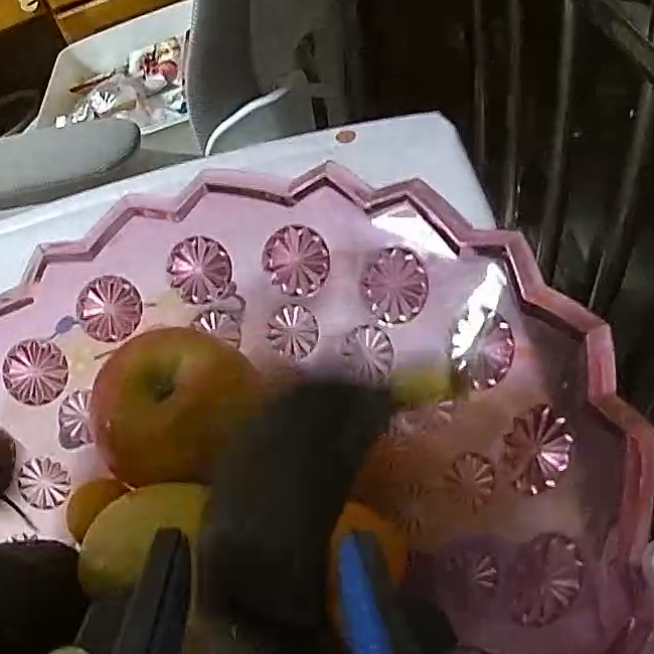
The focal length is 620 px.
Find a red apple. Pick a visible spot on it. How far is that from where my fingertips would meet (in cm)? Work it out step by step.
Where the fingertips would meet: pixel (269, 555), depth ≈ 12.9 cm
Red apple: pixel (169, 398), depth ≈ 21.2 cm
Ahead = object depth - fingertip depth = 21.2 - 12.9 = 8.3 cm
Right of the fingertips ≈ -3.4 cm
Down from the fingertips ≈ -3.2 cm
Distance = √(ahead² + right² + down²) = √(8.3² + (-3.4)² + (-3.2)²) = 9.5 cm
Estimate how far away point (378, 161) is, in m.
0.334
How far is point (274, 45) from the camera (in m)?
0.464
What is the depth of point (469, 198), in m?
0.308
